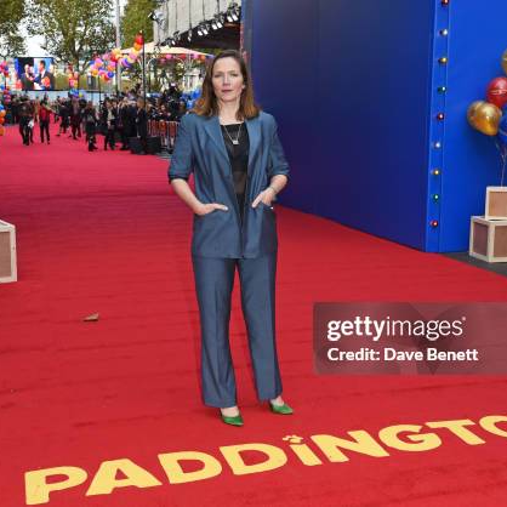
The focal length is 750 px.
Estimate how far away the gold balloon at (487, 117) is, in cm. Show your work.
Opposite edges: (487, 102), (487, 135)
True size ≈ 30.2 cm
Size in pixels = 135 - 102 = 33 px
Depth = focal length * true size / size in pixels = 750 * 30.2 / 33 = 686.4 cm
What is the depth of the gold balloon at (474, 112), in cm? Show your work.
Opposite edges: (480, 100), (471, 126)
True size ≈ 25.7 cm
Size in pixels = sqrt((480 - 471)^2 + (126 - 100)^2) = 28 px
Depth = focal length * true size / size in pixels = 750 * 25.7 / 28 = 688.4 cm
